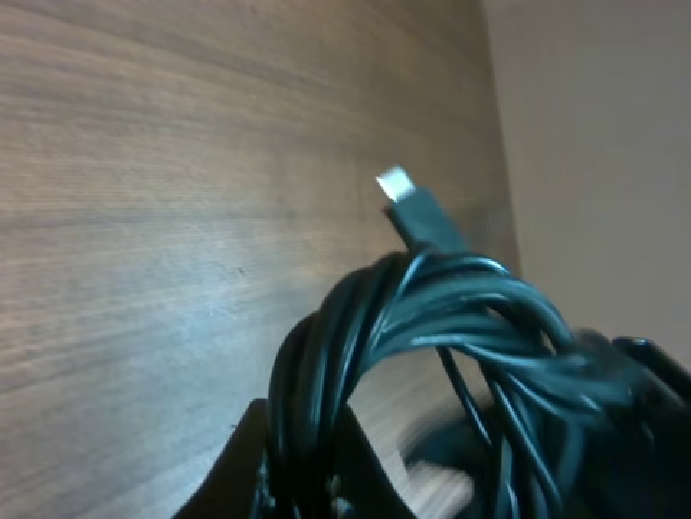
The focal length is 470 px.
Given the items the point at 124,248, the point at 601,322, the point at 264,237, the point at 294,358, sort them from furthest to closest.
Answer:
the point at 601,322, the point at 264,237, the point at 124,248, the point at 294,358

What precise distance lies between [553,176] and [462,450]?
706 millimetres

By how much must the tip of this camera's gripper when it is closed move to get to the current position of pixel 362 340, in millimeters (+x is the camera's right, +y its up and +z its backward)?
(13, 17, -3)

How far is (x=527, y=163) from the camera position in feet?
2.593

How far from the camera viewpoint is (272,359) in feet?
1.017

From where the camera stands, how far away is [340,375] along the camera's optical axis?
0.301 ft

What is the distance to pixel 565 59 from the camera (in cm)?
74.5

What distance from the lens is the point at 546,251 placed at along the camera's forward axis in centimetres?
79.2

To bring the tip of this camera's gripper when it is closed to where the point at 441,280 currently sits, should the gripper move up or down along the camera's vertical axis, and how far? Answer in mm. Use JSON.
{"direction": "up", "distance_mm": 29}

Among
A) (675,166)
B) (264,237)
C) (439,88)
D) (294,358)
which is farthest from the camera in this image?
(675,166)

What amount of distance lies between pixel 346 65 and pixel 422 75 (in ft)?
0.543

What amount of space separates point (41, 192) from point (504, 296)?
198 millimetres

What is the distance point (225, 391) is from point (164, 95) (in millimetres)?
177

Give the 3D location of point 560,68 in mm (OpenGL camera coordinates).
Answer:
(330, 295, -750)

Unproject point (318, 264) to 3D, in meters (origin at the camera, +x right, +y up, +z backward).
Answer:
(-0.021, -0.004, -0.362)

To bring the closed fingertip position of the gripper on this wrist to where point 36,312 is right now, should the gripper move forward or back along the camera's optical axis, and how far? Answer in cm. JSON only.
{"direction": "forward", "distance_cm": 9.8}

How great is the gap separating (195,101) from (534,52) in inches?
26.18

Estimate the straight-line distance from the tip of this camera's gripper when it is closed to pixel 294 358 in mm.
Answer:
14

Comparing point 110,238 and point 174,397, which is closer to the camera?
point 110,238

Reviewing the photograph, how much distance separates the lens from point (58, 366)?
0.652 feet

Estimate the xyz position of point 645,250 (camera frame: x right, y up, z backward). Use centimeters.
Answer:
(43.7, 1.4, -72.1)

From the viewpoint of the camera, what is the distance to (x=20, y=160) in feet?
0.636

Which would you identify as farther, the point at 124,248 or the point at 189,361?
the point at 189,361

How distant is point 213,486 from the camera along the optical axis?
0.196ft

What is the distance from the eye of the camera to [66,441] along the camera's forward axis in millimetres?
198

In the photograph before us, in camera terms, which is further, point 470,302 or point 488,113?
point 488,113

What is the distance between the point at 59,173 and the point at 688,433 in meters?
0.260
